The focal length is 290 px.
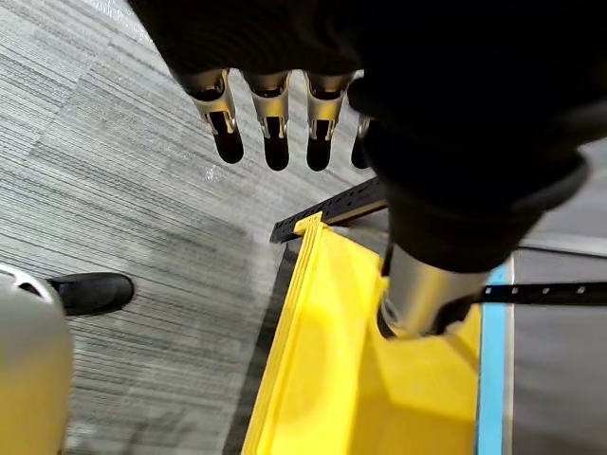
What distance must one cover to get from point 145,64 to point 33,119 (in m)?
0.23

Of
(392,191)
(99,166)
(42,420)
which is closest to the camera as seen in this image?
(392,191)

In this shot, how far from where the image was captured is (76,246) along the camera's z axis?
0.48 meters

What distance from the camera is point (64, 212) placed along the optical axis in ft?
1.57

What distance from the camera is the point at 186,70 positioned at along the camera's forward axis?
76 millimetres

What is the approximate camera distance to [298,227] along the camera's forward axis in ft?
1.75

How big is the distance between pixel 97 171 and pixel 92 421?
428 mm

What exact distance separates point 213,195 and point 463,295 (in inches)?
22.41

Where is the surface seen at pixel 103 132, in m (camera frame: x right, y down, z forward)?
(-0.389, -0.192, 0.533)

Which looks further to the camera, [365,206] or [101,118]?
[101,118]

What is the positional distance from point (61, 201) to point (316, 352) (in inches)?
19.31

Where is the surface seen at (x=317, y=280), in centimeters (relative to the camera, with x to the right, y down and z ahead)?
(0.9, 6.9, 43.4)

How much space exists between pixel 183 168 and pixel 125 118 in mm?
137

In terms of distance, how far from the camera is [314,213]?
0.51m

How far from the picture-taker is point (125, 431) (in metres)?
0.49

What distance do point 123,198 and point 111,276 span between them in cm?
14.3

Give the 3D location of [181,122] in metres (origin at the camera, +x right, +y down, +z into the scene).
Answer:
(-0.278, -0.239, 0.609)

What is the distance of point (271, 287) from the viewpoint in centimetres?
63.9

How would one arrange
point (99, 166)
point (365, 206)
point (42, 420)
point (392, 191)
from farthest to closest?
point (99, 166)
point (365, 206)
point (42, 420)
point (392, 191)

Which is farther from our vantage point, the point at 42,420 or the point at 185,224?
the point at 185,224

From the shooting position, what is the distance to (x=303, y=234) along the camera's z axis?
1.700 ft

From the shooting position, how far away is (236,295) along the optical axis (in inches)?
23.62

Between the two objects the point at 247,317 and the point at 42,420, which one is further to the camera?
the point at 247,317
